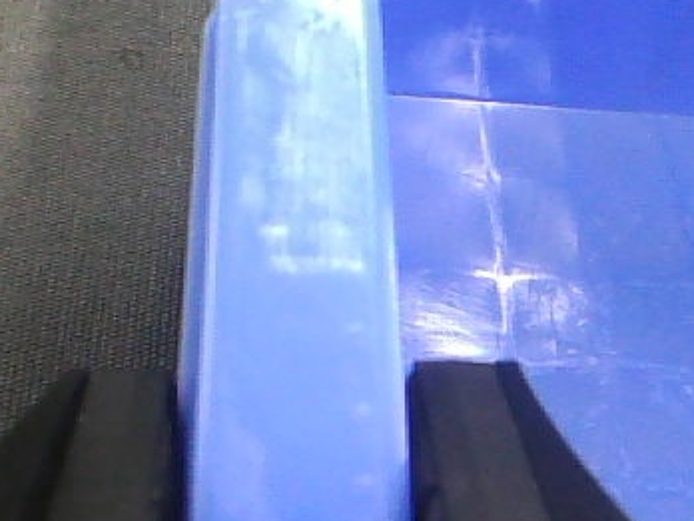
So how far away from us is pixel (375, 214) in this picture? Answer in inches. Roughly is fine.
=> 4 in.
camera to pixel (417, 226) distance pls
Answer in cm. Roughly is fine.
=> 31 cm.
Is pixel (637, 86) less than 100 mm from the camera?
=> Nope.
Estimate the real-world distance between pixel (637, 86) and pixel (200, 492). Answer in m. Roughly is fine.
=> 0.28 m.
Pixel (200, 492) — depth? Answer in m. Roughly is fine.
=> 0.09 m.
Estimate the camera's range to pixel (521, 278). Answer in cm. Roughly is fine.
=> 31 cm.
